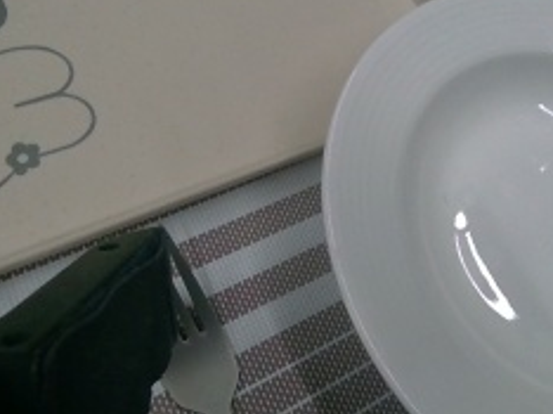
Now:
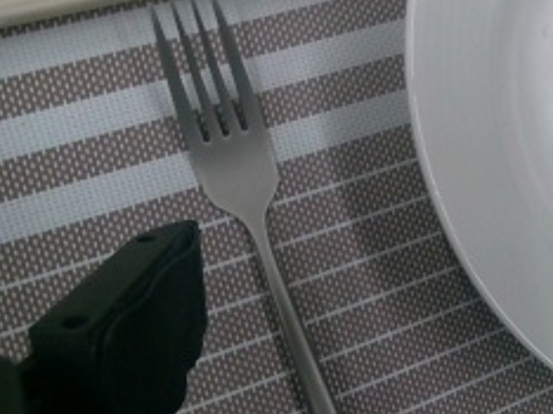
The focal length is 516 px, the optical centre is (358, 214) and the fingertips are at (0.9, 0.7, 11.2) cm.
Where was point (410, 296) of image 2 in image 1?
out of view
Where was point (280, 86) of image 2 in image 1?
[229, 286]
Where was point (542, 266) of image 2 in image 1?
[488, 402]
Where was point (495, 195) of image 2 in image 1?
[430, 346]
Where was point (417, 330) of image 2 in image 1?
out of view
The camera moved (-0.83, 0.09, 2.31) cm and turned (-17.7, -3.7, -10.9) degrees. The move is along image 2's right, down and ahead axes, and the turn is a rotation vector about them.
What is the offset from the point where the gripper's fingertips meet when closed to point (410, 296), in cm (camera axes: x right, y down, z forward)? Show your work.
Match in image 1: out of view, so can't triangulate
Depth by eye ≈ 16.6 cm
Right of the camera = (x - centre x) * depth / focal length = (410 - 358) * 16.6 / 516 = 1.7 cm
Down from the camera = (y - centre y) * depth / focal length = (296 - 214) * 16.6 / 516 = 2.6 cm
From the fingertips = (right, down, depth) - fingertips = (1.7, 2.6, 16.6) - (0.9, 0.7, 11.2) = (0.8, 1.9, 5.4) cm
Would the fingertips close on that exact spot? no
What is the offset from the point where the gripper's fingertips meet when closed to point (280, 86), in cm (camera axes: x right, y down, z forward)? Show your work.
Match in image 1: (229, 286)
Lens distortion: small
Without the rotation = (229, 286) rotated by (17.7, 3.7, 10.9) degrees = (267, 104)
Parallax in y = 104 - 86 = 18 px
Pixels from centre = 104 - 214 = -110 px
Depth = (focal length * move down - pixels from centre * move ahead) / parallax = (516 * 0.09 - (-110) * 2.31) / 18 = (46.44 - (-254.1)) / 18 = 300.54 / 18 = 16.7 cm
Right of the camera = (x - centre x) * depth / focal length = (280 - 358) * 16.7 / 516 = -2.5 cm
Down from the camera = (y - centre y) * depth / focal length = (86 - 214) * 16.7 / 516 = -4.1 cm
From the fingertips = (right, down, depth) - fingertips = (-2.5, -4.1, 16.7) - (0.9, 0.7, 11.2) = (-3.4, -4.8, 5.5) cm
Would the fingertips close on that exact spot? no
